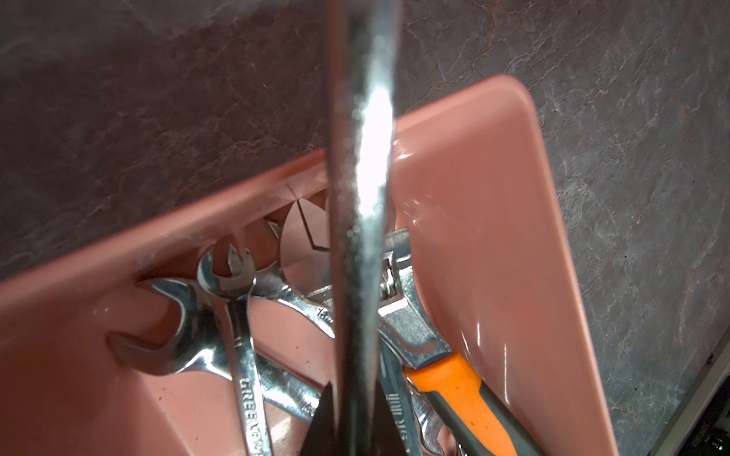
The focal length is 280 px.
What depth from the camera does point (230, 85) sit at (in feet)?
0.421

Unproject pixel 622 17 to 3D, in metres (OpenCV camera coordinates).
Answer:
(0.218, -0.167, 0.256)

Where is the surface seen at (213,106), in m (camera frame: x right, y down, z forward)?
(-0.068, -0.051, 0.125)

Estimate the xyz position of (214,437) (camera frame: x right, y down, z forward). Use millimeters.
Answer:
(-68, 89, 125)

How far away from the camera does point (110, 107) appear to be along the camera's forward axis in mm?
110

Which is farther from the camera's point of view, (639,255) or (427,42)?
(639,255)

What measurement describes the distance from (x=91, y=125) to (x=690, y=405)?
570 millimetres

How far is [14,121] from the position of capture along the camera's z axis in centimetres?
9.8

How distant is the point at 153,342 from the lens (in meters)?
0.112

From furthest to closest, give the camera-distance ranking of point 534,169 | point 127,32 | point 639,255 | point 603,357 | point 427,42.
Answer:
point 639,255 → point 603,357 → point 427,42 → point 127,32 → point 534,169

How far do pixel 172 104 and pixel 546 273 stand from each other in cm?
15.9

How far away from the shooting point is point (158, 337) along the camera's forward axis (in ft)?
0.371

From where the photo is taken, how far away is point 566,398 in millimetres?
114

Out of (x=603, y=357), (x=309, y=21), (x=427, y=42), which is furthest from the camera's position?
(x=603, y=357)

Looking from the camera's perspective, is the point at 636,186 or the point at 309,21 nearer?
the point at 309,21

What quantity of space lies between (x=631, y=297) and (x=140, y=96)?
0.392 m

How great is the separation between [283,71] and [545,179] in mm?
120

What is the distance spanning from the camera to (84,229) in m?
0.107

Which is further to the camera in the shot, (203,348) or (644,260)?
(644,260)

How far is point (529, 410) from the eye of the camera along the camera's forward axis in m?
0.127

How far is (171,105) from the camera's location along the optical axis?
119 millimetres

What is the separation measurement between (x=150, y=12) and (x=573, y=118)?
27.6 cm
